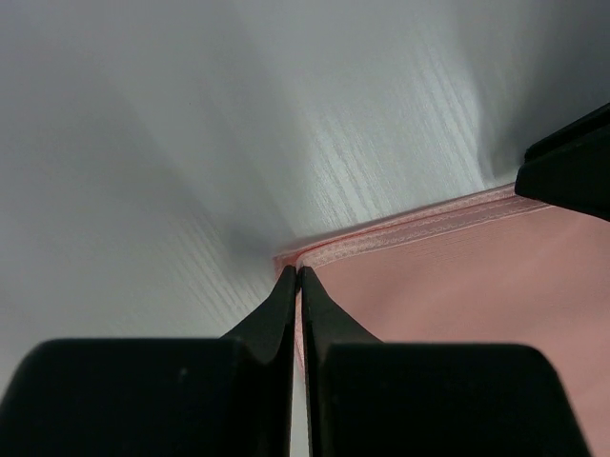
Input: Quick one: depth of the surface at <231, 74>? (in mm) Tell me briefly.
Output: From the lens, the surface at <231, 74> is about 129 mm away.
Input: Has the surface at <324, 117> got more than 80 mm of space between it and the camera? True or false?
Output: True
Input: How far does the surface at <189, 194> lie from the point of view of this shot? (in mm) Tell me briefly.
Output: The surface at <189, 194> has a depth from the camera of 141 mm.
